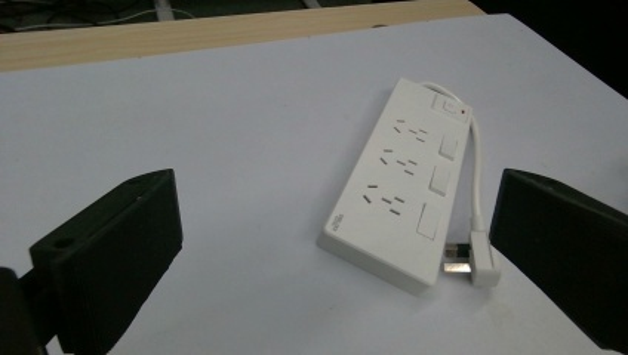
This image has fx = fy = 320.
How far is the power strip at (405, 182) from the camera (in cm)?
25.6
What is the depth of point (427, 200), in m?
0.255
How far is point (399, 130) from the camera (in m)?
0.298
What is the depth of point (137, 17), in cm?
152.4
